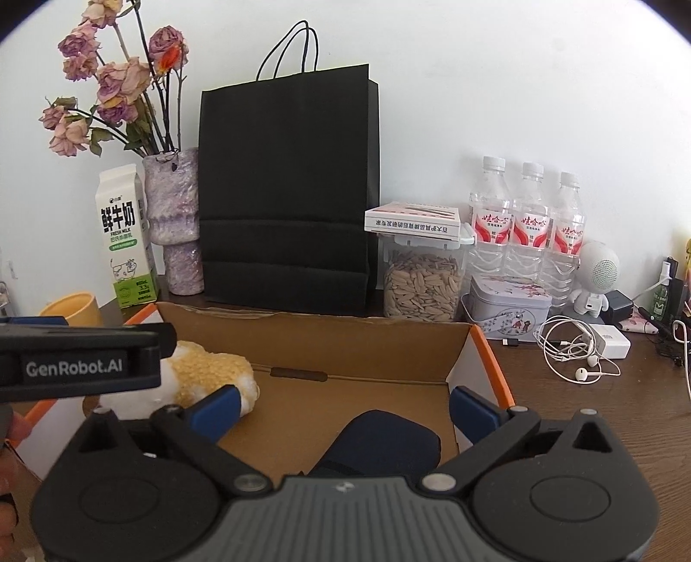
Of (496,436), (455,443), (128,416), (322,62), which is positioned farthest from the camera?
(322,62)

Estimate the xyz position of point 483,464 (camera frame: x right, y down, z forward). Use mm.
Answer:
(30, 34, 61)

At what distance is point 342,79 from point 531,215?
1.008 feet

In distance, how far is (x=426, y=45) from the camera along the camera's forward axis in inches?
13.53

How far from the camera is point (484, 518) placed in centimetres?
4.3

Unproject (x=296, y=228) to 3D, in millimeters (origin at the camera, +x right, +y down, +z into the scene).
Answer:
(-64, -108, 402)

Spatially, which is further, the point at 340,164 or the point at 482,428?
the point at 340,164

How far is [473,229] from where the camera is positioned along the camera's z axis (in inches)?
16.28

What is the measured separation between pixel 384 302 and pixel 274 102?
11.99 inches

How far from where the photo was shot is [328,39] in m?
0.365

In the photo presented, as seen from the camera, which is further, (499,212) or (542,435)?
(499,212)

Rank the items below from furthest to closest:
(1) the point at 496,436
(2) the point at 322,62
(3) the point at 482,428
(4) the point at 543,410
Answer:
(2) the point at 322,62, (4) the point at 543,410, (3) the point at 482,428, (1) the point at 496,436

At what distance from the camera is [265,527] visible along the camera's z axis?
0.043 meters

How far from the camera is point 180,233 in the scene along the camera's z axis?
0.436 metres

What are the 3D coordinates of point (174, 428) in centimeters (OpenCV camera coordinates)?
(-4.5, 3.1, 7.2)

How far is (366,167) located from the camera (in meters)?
0.342

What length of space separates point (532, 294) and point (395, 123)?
30.6 cm

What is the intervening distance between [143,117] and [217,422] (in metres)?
0.466

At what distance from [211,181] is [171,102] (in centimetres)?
22.9

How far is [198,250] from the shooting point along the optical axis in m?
0.476

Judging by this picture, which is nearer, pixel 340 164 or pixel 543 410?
pixel 543 410

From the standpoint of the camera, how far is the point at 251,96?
34.4cm

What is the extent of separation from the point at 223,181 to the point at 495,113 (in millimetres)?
406
